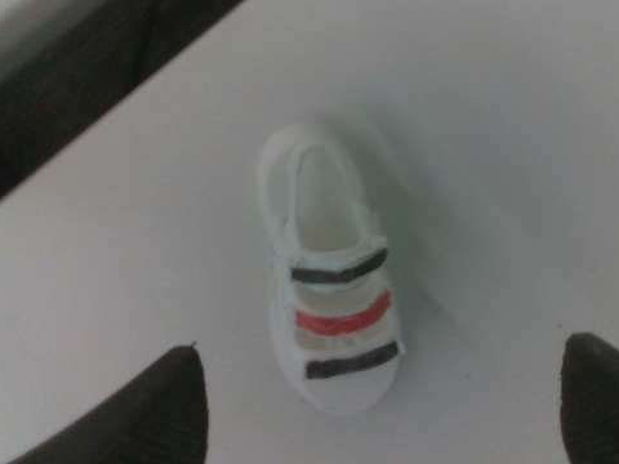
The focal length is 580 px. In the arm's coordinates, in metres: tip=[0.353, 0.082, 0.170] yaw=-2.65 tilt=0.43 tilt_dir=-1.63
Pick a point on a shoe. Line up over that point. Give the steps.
Shoe: pixel (330, 290)
Spot straight below the gripper: (307, 297)
Gap right in the image ≈ 0.010 m
Gap up in the image ≈ 0.002 m
Image right, in the arm's axes = (cos(yaw), sin(yaw)) = (cos(-2.65), sin(-2.65)) = (-0.882, -0.472)
Image up, in the arm's axes = (-sin(yaw), cos(yaw)) = (0.472, -0.882)
Move = gap right × image right + gap up × image up = 0.010 × (-0.882, -0.472) + 0.002 × (0.472, -0.882) = (-0.008, -0.006) m
New position = tip + move = (0.353, 0.082) + (-0.008, -0.006) = (0.345, 0.076) m
Length of the move = √((-0.008)² + (-0.006)²) = 0.010 m
Already lined up (within 0.02 m)? 0.010 < 0.02, so yes
